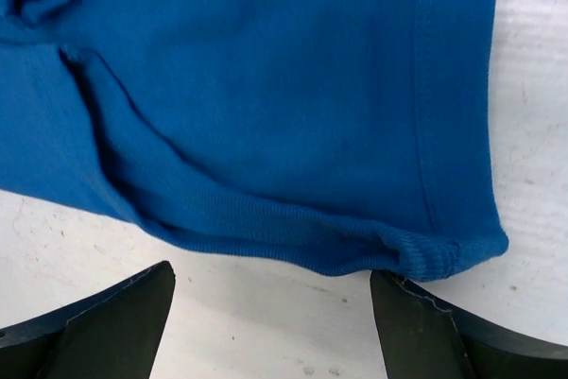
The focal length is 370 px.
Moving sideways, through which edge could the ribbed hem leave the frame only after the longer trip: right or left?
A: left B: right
A

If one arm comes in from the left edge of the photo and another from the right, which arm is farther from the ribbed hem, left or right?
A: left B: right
A

